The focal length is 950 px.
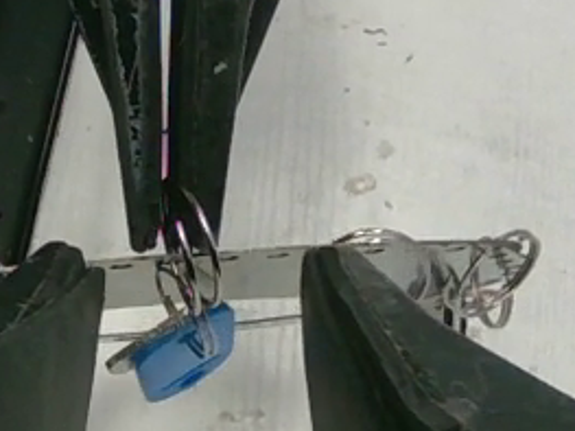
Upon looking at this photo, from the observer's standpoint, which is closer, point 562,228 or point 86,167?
point 86,167

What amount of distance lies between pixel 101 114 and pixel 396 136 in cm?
10.7

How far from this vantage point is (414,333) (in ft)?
0.344

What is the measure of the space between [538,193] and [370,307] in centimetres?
25.4

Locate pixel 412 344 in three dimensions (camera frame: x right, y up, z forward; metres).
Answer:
(0.013, -0.013, 0.102)

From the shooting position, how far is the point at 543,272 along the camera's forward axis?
1.126 feet

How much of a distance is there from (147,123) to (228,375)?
177mm

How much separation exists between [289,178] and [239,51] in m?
0.193

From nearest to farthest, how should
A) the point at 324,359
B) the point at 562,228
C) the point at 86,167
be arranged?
the point at 324,359 < the point at 86,167 < the point at 562,228

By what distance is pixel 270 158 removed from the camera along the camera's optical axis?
337 millimetres

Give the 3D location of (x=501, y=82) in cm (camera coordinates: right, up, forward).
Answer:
(8.0, 5.1, 36.4)

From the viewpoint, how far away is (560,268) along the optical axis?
345mm

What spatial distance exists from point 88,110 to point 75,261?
209 millimetres

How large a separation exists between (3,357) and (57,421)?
18 mm

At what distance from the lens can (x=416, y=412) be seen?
0.275 feet

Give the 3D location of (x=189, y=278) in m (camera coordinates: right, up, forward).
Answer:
(-0.017, -0.011, 0.163)

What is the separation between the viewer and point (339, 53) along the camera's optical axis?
356 mm

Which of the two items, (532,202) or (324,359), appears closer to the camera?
(324,359)

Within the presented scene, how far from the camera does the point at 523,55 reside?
14.57 inches

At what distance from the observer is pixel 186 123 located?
0.482ft

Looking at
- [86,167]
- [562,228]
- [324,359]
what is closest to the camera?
[324,359]

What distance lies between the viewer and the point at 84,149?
326 mm
